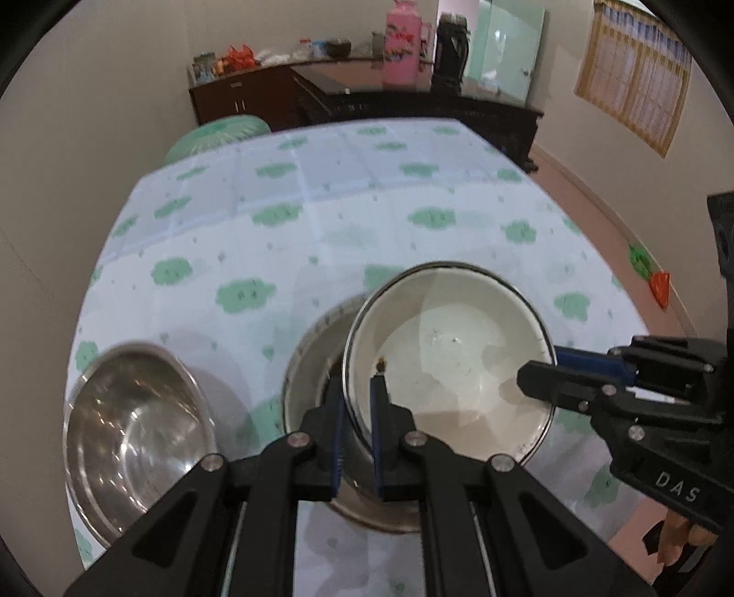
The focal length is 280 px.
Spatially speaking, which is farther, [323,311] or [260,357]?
[323,311]

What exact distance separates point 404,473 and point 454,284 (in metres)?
0.103

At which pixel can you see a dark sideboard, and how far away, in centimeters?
[367,105], 68.2 centimeters

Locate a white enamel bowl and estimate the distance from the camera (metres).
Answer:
(453, 357), 0.153 metres

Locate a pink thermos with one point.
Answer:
(401,46)

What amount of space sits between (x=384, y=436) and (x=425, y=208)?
334 millimetres

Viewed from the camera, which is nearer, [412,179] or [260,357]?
[260,357]

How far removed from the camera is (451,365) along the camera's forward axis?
0.501 ft

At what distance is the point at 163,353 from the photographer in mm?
168

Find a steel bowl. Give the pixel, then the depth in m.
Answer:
(316, 357), 0.174 m

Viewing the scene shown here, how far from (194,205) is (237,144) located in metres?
0.227

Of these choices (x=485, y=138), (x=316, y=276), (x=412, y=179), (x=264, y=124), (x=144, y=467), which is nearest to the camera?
(x=144, y=467)

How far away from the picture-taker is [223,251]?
1.001 feet

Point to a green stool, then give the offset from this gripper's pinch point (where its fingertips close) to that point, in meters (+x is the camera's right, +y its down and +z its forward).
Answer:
(221, 133), offset (-0.584, -0.803, 0.773)

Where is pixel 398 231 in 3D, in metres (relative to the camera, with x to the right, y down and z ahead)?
(0.048, -0.100, 0.324)

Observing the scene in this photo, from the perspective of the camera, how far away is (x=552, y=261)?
0.305 metres

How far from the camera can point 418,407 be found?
0.482 ft

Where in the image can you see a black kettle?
[452,46]

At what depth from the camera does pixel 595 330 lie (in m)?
0.251

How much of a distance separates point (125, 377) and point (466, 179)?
0.516 meters

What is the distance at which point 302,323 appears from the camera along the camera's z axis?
256 millimetres

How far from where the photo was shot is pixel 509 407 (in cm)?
13.1

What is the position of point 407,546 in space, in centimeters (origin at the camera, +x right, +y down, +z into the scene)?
(3.6, 17.1, 15.2)
